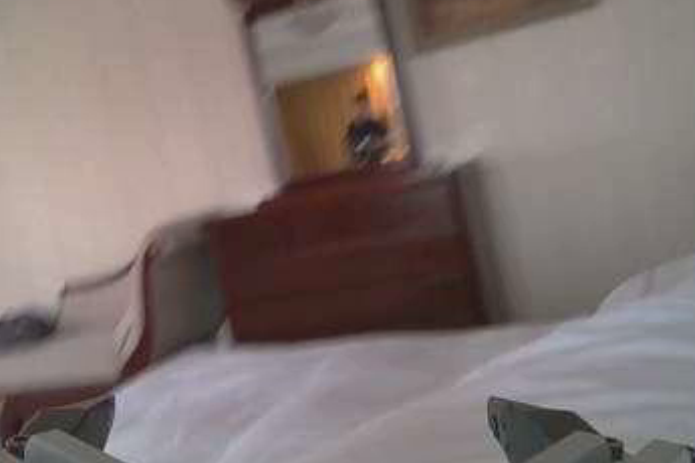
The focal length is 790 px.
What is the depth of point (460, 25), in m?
3.340
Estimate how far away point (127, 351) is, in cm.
343.0
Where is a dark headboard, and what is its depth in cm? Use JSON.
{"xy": [365, 250], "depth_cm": 319.9}
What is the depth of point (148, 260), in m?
3.286
